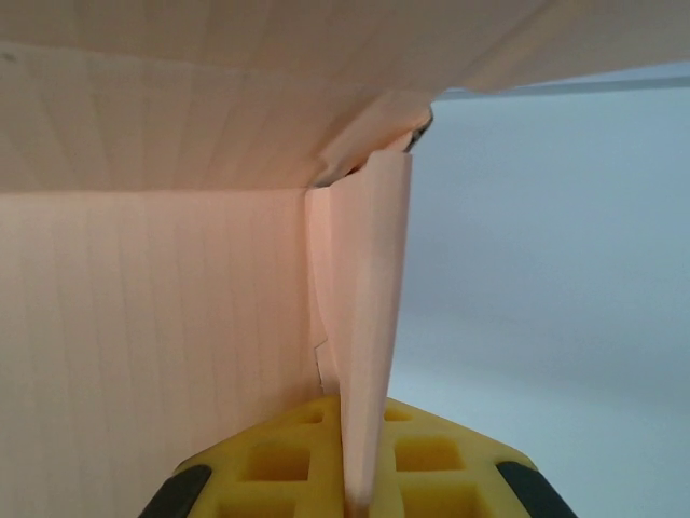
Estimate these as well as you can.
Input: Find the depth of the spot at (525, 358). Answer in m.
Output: 0.312
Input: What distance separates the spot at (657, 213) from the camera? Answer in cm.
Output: 35.3
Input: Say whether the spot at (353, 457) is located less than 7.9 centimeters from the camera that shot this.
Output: yep
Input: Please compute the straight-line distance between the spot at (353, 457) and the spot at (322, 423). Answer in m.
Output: 0.019
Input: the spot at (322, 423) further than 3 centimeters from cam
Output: yep
